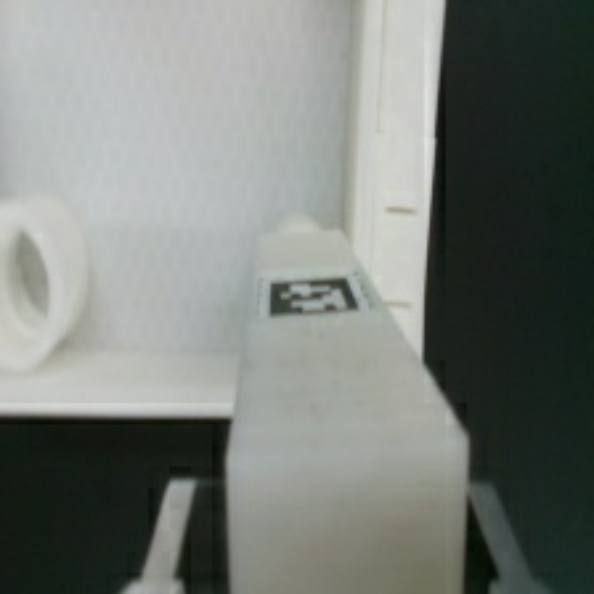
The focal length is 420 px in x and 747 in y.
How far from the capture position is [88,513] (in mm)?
188

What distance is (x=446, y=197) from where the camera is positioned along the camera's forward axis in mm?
182

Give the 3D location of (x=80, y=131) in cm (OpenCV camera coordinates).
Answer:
(-8.8, -3.6, 16.8)

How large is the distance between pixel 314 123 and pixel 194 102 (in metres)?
0.049

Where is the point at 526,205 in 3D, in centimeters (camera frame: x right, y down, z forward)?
(9.9, -2.1, 18.5)

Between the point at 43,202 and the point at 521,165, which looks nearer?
the point at 43,202

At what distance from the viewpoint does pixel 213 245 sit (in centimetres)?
17.7

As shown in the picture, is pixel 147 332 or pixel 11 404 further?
pixel 147 332

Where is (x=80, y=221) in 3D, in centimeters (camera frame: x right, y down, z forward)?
(-9.0, -1.6, 17.2)

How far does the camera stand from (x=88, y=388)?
0.152 metres

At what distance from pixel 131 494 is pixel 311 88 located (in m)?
0.128

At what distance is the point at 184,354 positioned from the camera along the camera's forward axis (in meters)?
0.180

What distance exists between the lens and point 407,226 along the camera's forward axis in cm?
15.6

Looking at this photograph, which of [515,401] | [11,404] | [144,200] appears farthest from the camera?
[515,401]

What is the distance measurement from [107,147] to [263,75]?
6.5 cm

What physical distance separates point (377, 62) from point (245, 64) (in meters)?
0.054

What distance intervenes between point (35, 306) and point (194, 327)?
0.063 meters

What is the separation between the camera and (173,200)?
173 mm

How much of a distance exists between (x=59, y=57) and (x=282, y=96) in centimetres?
8.7

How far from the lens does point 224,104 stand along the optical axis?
0.170 metres

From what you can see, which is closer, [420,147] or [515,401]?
[420,147]

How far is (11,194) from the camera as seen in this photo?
168 millimetres

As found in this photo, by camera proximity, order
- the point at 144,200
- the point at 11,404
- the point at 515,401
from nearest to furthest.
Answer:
the point at 11,404 → the point at 144,200 → the point at 515,401
